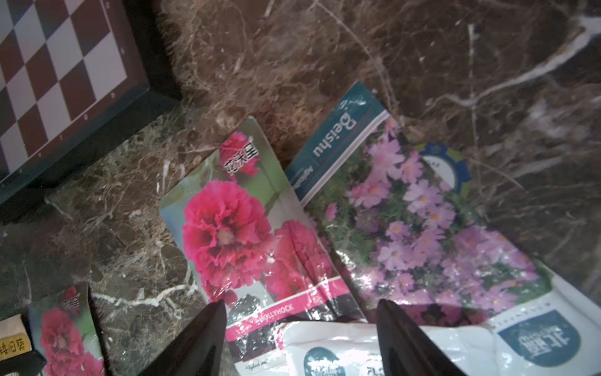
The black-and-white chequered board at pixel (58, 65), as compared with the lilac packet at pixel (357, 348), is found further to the left in the image.
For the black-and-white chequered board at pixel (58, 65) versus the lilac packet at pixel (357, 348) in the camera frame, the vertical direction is up.
